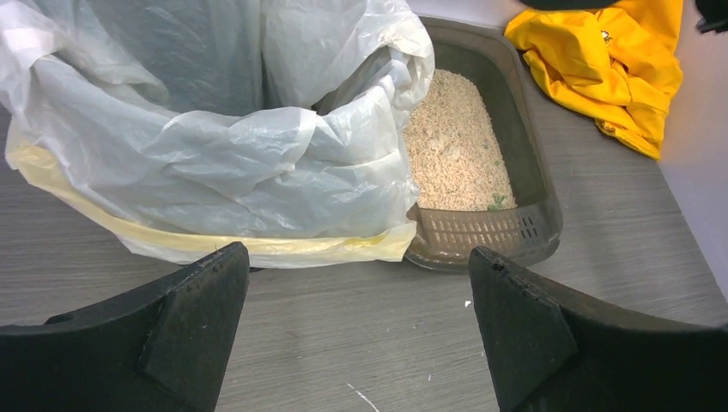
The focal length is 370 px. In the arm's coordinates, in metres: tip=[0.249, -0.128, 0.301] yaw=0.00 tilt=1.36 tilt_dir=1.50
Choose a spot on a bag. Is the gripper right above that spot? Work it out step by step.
Bag: at (162, 92)
Spot straight below the gripper: (275, 341)
Gap right in the image ≈ -0.121 m
Gap up in the image ≈ 0.154 m
Image right, in the arm's axes = (cos(yaw), sin(yaw)) = (cos(0.00), sin(0.00)) = (1.000, 0.000)
Image up, in the arm's axes = (-sin(yaw), cos(yaw)) = (0.000, 1.000)
Move = gap right · image right + gap up · image up = -0.121 · (1.000, 0.000) + 0.154 · (0.000, 1.000) = (-0.121, 0.154) m
Target = tip + move = (0.249, -0.128) + (-0.121, 0.154) = (0.128, 0.026) m
Distance to move = √((-0.121)² + 0.154²) = 0.196 m
Lined up (within 0.02 m)? 0.196 ≥ 0.02, so no
